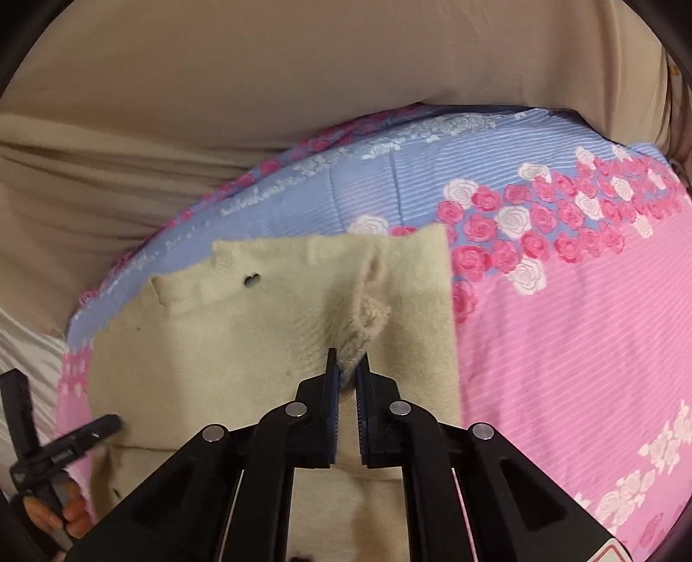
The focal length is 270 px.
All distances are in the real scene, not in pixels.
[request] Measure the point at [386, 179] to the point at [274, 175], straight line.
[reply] My estimate is 18.6 cm.
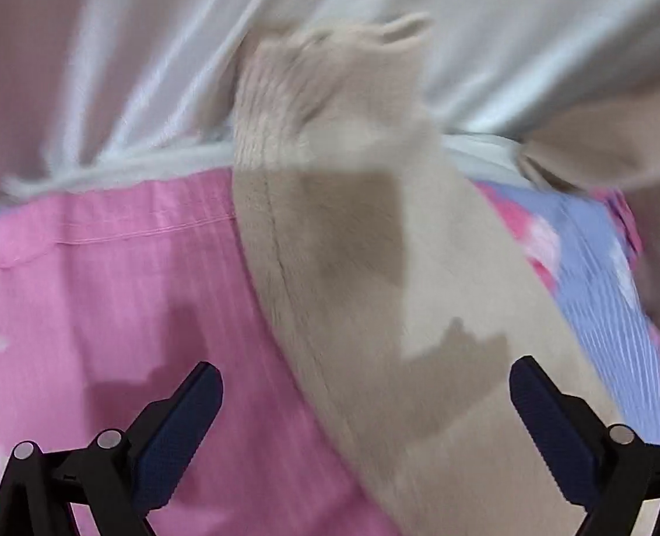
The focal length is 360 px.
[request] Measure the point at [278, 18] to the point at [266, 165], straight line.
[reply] My estimate is 5.8 cm.
